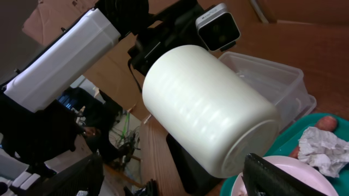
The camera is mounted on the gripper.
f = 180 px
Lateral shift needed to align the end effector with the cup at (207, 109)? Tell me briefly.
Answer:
That's 2.0 centimetres right.
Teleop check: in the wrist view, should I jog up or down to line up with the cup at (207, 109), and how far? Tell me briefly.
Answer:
The cup at (207, 109) is 2.2 centimetres up.
